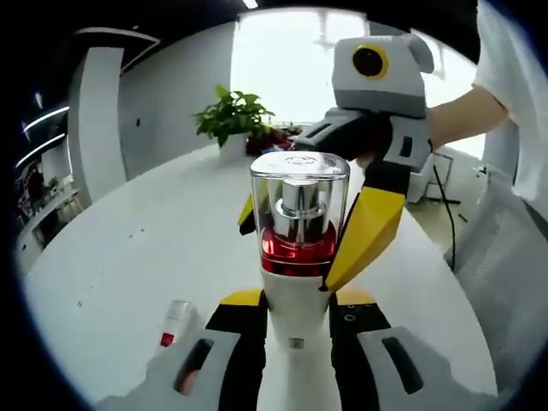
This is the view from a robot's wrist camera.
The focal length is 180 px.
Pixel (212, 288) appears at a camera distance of 8 inches.
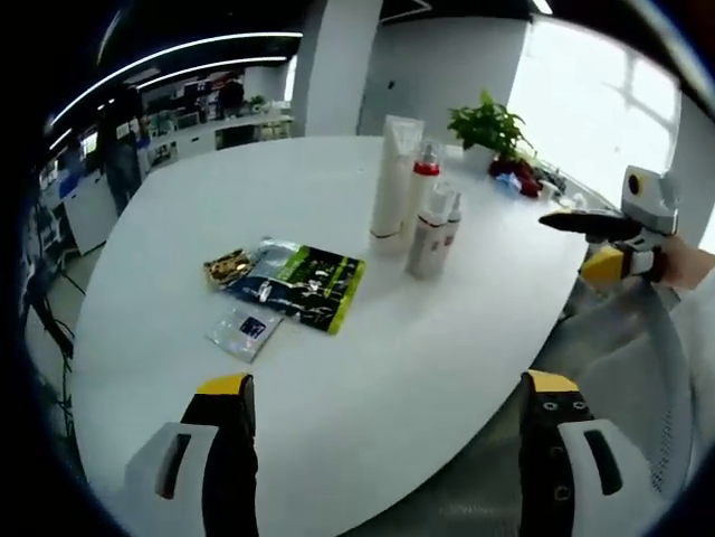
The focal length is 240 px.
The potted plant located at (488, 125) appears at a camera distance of 31 inches.
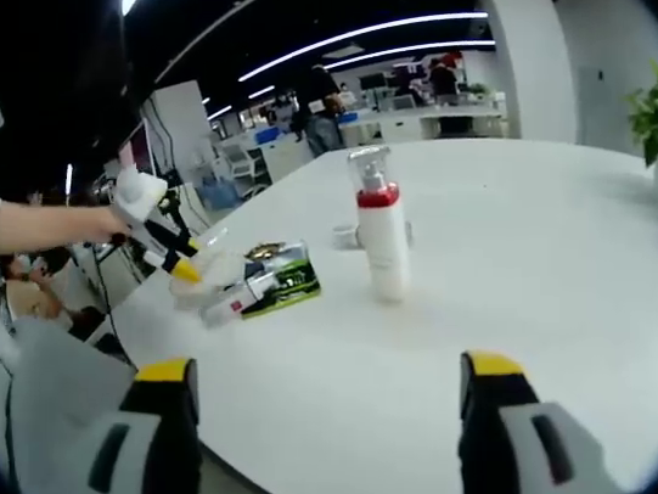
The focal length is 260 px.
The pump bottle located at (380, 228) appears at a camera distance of 9 inches.
